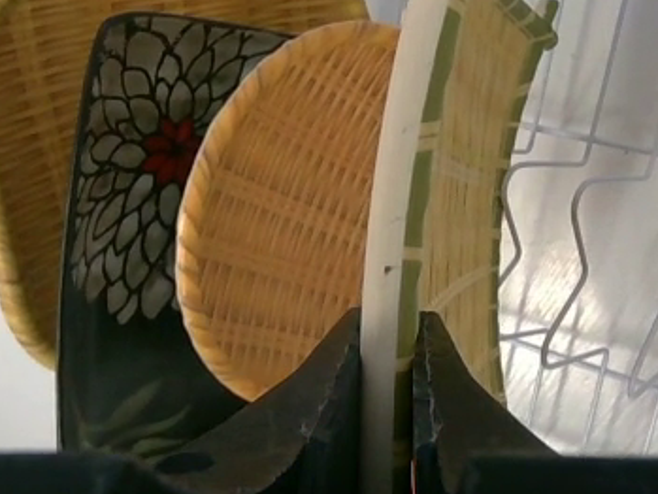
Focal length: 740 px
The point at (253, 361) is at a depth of 31.7 centimeters.
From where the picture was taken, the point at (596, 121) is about 36.0 centimeters away.
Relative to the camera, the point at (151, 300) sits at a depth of 31.9 centimeters.
